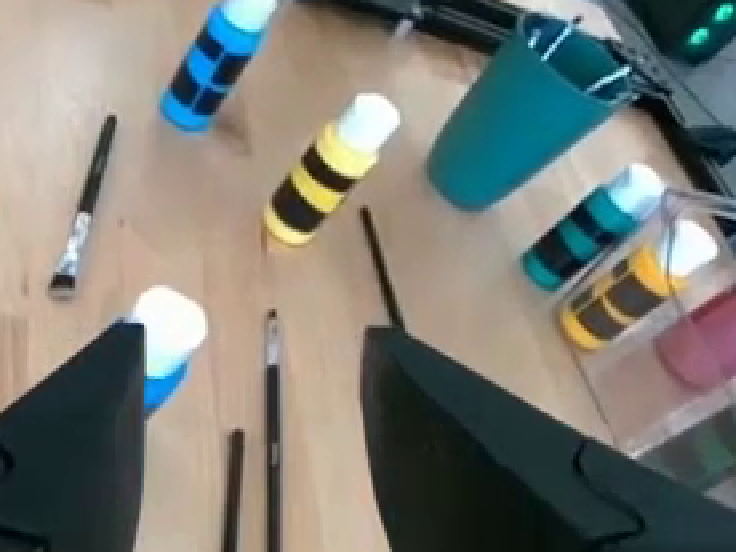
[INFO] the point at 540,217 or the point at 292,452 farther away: The point at 540,217
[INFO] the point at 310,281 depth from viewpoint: 19.8 in
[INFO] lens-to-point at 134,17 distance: 21.9 in
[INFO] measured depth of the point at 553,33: 23.4 in
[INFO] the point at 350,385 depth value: 18.6 in
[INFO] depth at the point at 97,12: 21.2 in
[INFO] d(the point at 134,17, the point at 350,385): 11.2 in
